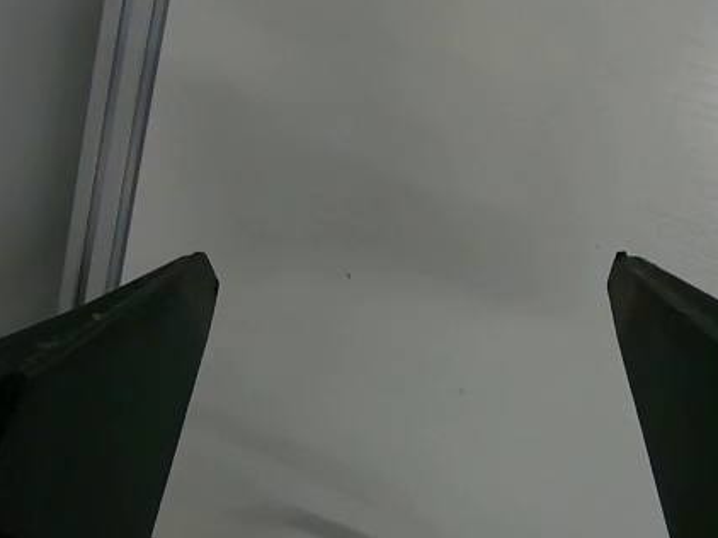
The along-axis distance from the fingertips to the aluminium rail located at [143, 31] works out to 6.6 inches.
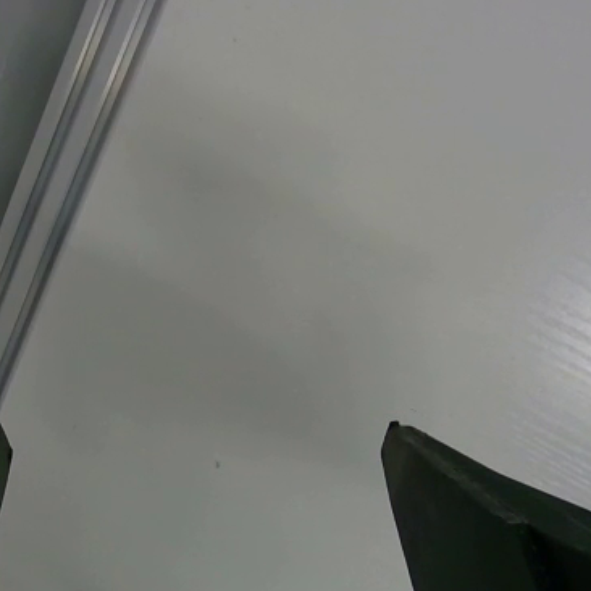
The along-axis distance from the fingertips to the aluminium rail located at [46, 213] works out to 6.7 inches.
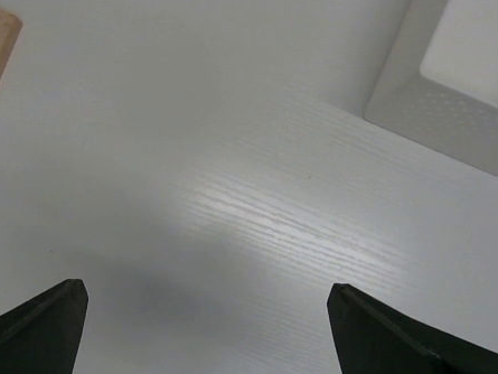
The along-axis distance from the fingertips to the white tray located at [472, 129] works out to 6.0 inches.
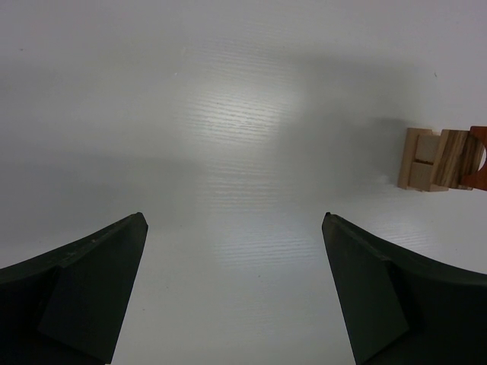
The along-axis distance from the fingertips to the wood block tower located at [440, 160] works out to 5.6 inches.
